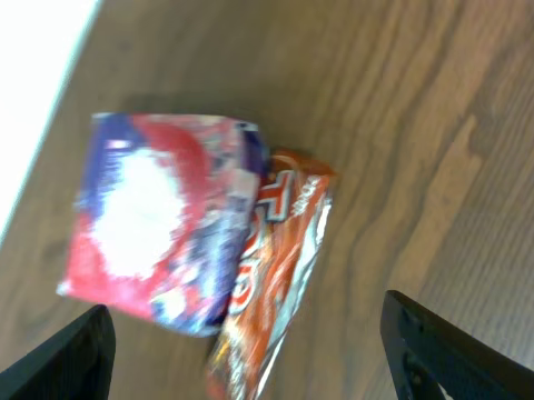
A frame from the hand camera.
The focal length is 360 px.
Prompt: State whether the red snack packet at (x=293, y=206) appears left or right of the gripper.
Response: right

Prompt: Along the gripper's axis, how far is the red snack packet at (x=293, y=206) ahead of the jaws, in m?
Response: 0.111

